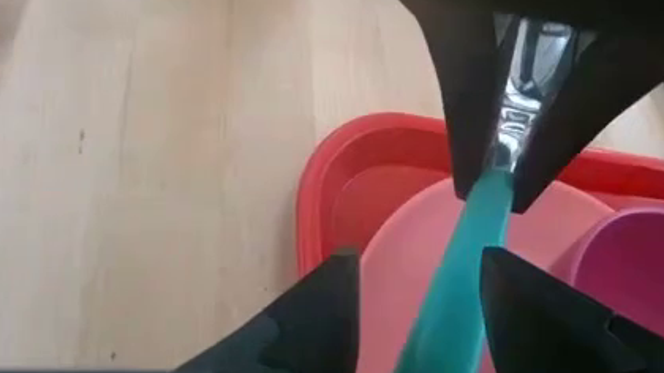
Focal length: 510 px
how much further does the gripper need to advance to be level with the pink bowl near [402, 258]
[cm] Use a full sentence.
Only counting the approach direction, the pink bowl near [402, 258] is forward of the fingertip plane by 11.2 centimetres.
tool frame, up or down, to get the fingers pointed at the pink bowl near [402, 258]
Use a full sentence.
To aim directly at the pink bowl near [402, 258], the end effector must shift, in its own frame, down.
